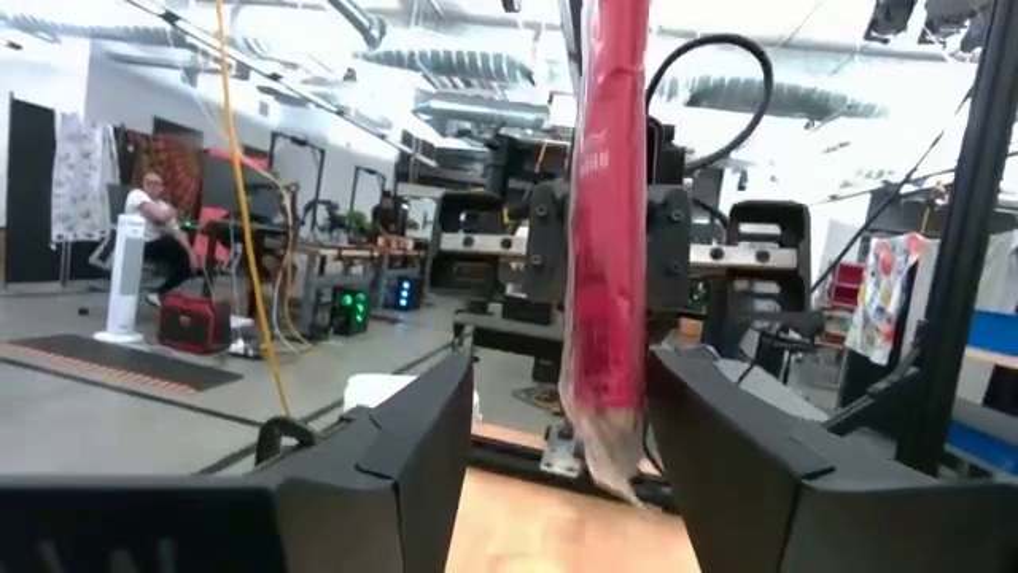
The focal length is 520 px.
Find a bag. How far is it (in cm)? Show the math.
Location: (613, 239)
Endpoints: (568, 252), (646, 253)
Apparent span = sqrt((646 - 568)**2 + (253 - 252)**2) = 78 px
Physical span ~ 1.6 cm
Distance = focal length * physical span / apparent span = 520 * 1.6 / 78 = 10.7 cm
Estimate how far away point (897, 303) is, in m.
3.551
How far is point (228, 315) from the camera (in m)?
3.816
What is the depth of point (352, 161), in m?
5.422
